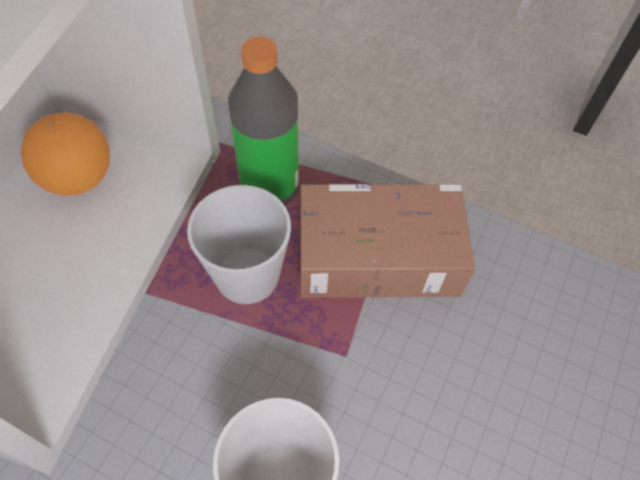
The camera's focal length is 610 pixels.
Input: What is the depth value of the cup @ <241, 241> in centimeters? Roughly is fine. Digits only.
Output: 62
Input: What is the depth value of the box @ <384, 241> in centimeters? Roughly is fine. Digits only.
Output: 57
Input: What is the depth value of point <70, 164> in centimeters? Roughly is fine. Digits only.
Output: 58
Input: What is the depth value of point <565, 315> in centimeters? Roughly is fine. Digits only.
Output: 60
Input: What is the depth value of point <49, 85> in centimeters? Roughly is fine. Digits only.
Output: 66
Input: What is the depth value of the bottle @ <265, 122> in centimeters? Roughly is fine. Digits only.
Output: 54
